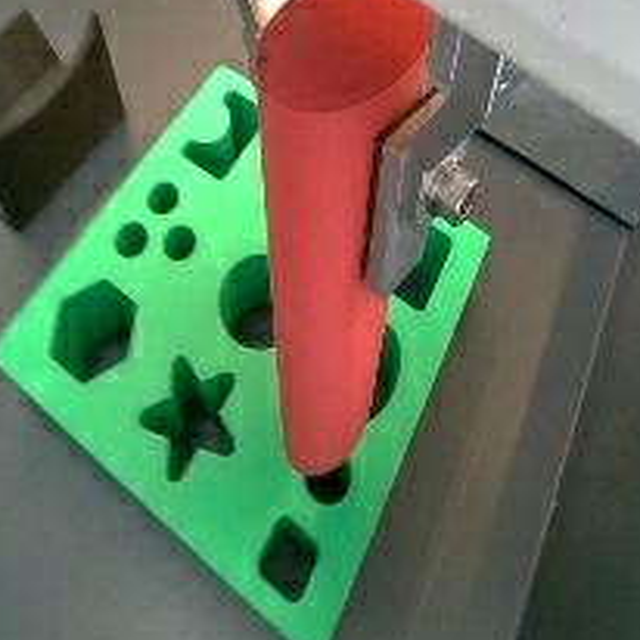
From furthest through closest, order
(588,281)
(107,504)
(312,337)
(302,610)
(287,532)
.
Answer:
(588,281) → (107,504) → (287,532) → (302,610) → (312,337)

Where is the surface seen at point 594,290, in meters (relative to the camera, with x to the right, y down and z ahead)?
(0.215, -0.017, 0.383)

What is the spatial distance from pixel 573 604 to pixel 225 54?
0.427m

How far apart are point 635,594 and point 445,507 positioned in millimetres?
105

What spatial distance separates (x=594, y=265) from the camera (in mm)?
391

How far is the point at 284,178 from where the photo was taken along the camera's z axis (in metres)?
0.137

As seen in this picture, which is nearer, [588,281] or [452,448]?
[452,448]

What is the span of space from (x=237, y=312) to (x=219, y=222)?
51 millimetres

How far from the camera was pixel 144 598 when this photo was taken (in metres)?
0.284

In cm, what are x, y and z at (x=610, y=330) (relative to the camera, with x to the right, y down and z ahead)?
(21.3, 0.6, 36.1)

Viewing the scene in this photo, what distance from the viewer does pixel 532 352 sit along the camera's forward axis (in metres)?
0.360

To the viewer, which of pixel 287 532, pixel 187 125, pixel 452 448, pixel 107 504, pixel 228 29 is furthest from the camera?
pixel 228 29

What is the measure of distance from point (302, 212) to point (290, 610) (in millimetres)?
166

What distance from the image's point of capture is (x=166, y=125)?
1.379 feet

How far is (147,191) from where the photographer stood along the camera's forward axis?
1.085ft

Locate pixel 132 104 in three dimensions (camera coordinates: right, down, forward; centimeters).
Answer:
(-16.8, -14.5, 42.7)

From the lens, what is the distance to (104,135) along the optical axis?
41.0 cm

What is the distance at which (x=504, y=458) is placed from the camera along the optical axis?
1.081 feet

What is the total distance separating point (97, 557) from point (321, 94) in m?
0.263

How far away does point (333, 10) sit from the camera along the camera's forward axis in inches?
5.28

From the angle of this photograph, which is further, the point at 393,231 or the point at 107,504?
the point at 107,504

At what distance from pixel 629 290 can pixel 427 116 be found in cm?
31.7

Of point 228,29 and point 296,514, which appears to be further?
point 228,29
